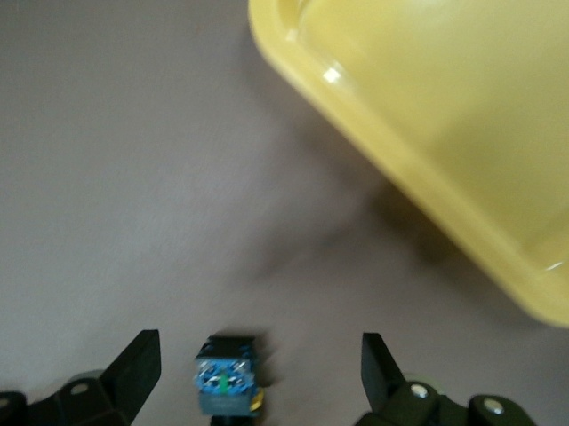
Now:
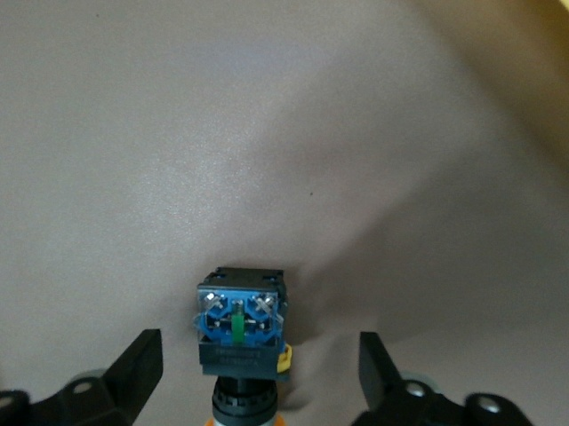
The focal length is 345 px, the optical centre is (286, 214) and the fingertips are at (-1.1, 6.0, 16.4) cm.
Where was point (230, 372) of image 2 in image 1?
[220, 412]
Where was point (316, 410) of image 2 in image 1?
out of view
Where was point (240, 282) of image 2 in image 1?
[224, 352]
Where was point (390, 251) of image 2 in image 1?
[328, 318]
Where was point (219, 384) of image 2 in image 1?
[213, 420]
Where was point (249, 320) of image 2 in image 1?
[230, 378]
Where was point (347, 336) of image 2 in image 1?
[302, 379]
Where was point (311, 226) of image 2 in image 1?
[272, 306]
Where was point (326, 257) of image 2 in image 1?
[284, 326]
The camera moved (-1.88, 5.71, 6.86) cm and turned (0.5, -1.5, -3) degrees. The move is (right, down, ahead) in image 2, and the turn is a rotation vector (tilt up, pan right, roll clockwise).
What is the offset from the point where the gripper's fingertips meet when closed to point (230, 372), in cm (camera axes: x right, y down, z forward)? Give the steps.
Match in image 1: (220, 412)
Lens distortion: small
With the camera's turn undone = (220, 412) rotated by (-0.5, 1.5, 3) degrees = (219, 412)
Parallax in y = 412 - 372 = 40 px
Pixels from centre = 412 - 214 = 198 px
Depth = (focal length * move down - pixels from centre * move ahead) / parallax = (345 * 5.71 - 198 * 6.86) / 40 = (1969.95 - 1358.28) / 40 = 611.67 / 40 = 15.3 cm
Right of the camera = (x - centre x) * depth / focal length = (230 - 286) * 15.3 / 345 = -2.5 cm
Down from the camera = (y - centre y) * depth / focal length = (372 - 214) * 15.3 / 345 = 7.0 cm
From the fingertips = (right, down, depth) - fingertips = (-2.5, 7.0, 15.3) - (-1.1, 6.0, 16.4) = (-1.4, 1.0, -1.1) cm
Between the fingers? yes
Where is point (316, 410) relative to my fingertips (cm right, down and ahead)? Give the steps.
Match in image 1: out of view, so can't triangulate
Depth by eye ~ 17.6 cm
Right of the camera = (x - centre x) * depth / focal length = (316 - 286) * 17.6 / 345 = 1.5 cm
Down from the camera = (y - centre y) * depth / focal length = (410 - 214) * 17.6 / 345 = 10.0 cm
From the fingertips = (right, down, depth) - fingertips = (1.5, 10.0, 17.6) - (-1.1, 6.0, 16.4) = (2.6, 4.0, 1.2) cm
Between the fingers? no
